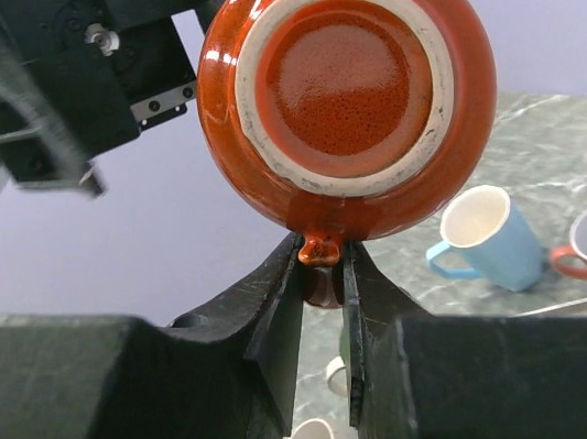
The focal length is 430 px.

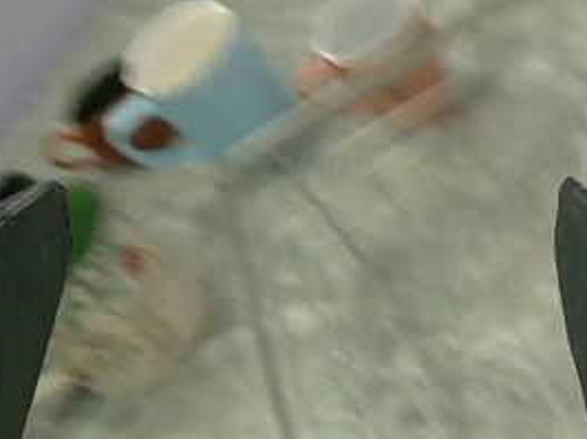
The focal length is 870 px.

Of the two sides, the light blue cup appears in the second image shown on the left.
